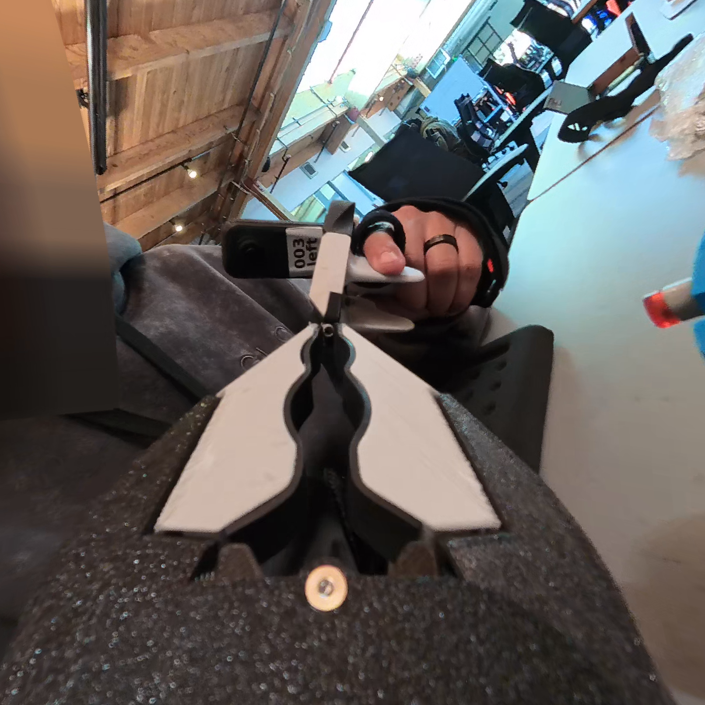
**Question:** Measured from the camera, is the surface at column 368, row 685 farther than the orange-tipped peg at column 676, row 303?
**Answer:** nope

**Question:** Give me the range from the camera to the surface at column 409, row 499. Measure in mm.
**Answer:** The surface at column 409, row 499 sits about 68 mm away.

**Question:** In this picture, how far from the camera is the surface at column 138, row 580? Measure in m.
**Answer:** It's roughly 0.053 m from the lens.

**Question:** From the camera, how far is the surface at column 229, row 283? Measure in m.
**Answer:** It's roughly 0.331 m from the lens.

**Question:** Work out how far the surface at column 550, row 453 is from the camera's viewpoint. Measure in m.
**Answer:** Somewhere near 0.208 m.

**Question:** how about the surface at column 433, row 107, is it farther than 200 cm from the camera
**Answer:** yep

